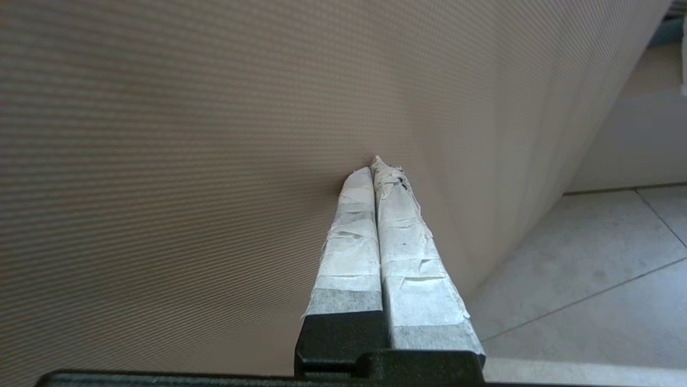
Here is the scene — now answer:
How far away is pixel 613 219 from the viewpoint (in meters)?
0.734

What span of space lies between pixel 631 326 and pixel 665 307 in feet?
0.227

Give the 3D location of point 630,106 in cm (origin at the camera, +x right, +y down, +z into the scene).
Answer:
(36.9, -11.4, 44.0)

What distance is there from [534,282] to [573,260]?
93mm

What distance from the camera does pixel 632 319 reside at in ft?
2.211

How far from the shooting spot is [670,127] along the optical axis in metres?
0.481

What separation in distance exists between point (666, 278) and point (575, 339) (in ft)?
0.689

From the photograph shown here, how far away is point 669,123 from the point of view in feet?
1.549

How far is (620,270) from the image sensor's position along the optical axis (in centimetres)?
70.5

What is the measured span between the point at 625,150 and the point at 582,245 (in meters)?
0.268

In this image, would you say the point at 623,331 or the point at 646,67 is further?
the point at 623,331

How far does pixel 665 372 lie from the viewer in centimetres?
63.2

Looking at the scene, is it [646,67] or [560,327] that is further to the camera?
[560,327]

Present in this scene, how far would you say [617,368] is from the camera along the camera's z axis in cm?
65.8

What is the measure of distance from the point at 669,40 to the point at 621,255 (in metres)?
0.469

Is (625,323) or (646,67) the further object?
(625,323)

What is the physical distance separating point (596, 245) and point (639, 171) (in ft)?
0.602

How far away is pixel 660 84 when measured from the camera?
415mm

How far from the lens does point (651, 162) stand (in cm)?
59.1

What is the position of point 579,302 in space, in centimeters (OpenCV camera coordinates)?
(49.1, 22.7, 71.4)

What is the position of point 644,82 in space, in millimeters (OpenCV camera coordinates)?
(369, -137, 420)
